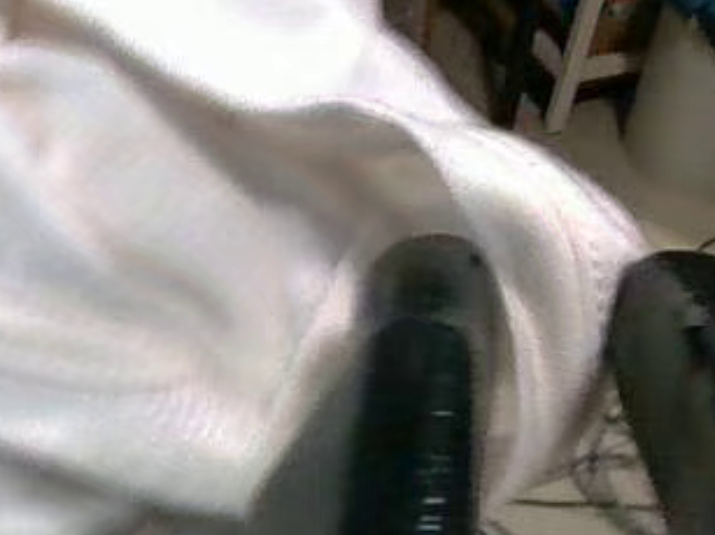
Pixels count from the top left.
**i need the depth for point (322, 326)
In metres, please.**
About 0.123 m.

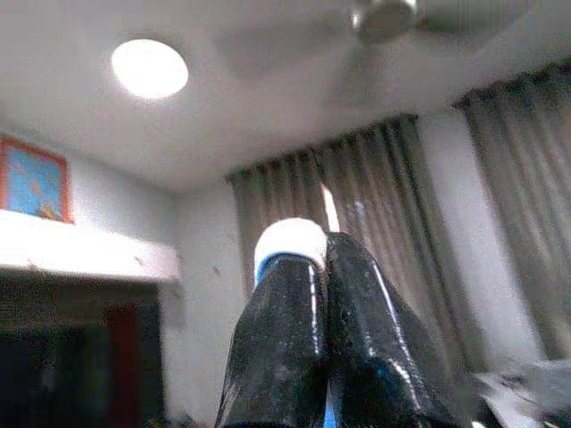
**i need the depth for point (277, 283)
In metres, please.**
About 0.068 m.

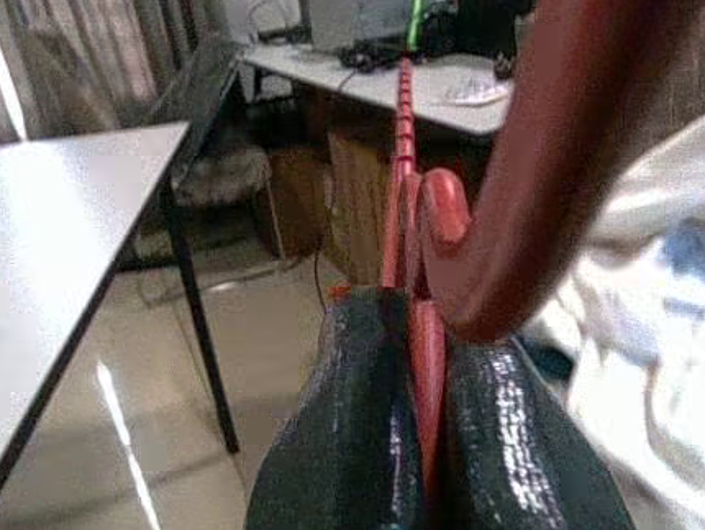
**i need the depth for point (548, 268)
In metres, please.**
About 0.052 m.

